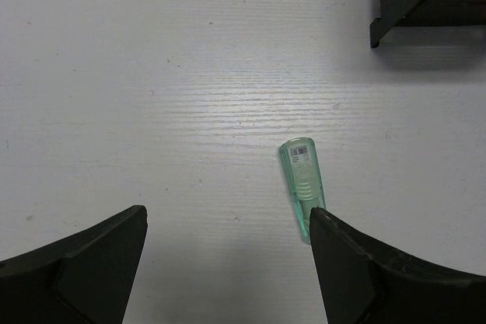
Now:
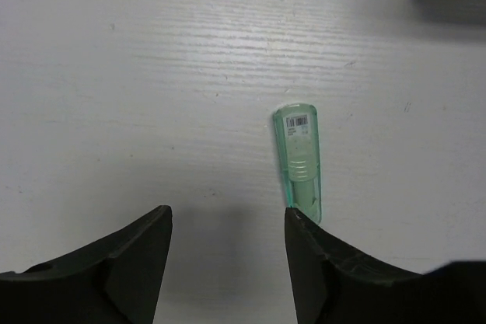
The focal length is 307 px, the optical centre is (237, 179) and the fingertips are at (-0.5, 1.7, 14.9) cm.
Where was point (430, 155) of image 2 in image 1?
[415, 172]
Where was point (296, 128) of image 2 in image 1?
[299, 156]
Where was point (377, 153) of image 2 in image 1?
[369, 174]
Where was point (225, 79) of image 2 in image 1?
[239, 124]
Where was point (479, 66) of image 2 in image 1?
[439, 100]
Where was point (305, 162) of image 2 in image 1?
[309, 182]
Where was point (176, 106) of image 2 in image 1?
[201, 148]
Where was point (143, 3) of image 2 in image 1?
[175, 74]
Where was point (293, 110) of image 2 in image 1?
[295, 143]
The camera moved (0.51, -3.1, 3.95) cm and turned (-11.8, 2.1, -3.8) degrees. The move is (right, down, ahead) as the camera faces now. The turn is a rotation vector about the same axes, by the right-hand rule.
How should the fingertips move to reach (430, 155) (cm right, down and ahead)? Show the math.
Same point in image 1: (415, 172)
Lens distortion: small
Without the rotation = (415, 172) rotated by (11.8, -2.1, 3.8) degrees = (406, 120)
Parallax in y = 120 - 155 = -35 px
Pixels from centre = 120 - 179 = -59 px
Depth = (focal length × move down - pixels from centre × move ahead) / parallax = (307 × (-3.1) - (-59) × 3.95) / (-35) = (-951.7 - (-233.05)) / (-35) = -718.65 / (-35) = 20.5 cm
Right of the camera ≈ 13.1 cm
Down from the camera ≈ -1.6 cm
Offset = (right, down, depth) - fingertips = (13.1, -1.6, 20.5) - (-0.5, 1.7, 14.9) = (13.6, -3.3, 5.6) cm
Between the fingers? no
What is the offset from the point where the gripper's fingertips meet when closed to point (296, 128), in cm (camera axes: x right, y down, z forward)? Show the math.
Same point in image 1: (299, 156)
Lens distortion: small
Without the rotation = (299, 156) rotated by (11.8, -2.1, 3.8) degrees = (293, 95)
Parallax in y = 95 - 128 = -33 px
Pixels from centre = 95 - 179 = -84 px
Depth = (focal length × move down - pixels from centre × move ahead) / parallax = (307 × (-3.1) - (-84) × 3.95) / (-33) = (-951.7 - (-331.8)) / (-33) = -619.9 / (-33) = 18.8 cm
Right of the camera = (x - centre x) × depth / focal length = (296 - 237) × 18.8 / 307 = 3.6 cm
Down from the camera = (y - centre y) × depth / focal length = (128 - 179) × 18.8 / 307 = -3.1 cm
Offset = (right, down, depth) - fingertips = (3.6, -3.1, 18.8) - (-0.5, 1.7, 14.9) = (4.1, -4.8, 3.9) cm
Between the fingers? no
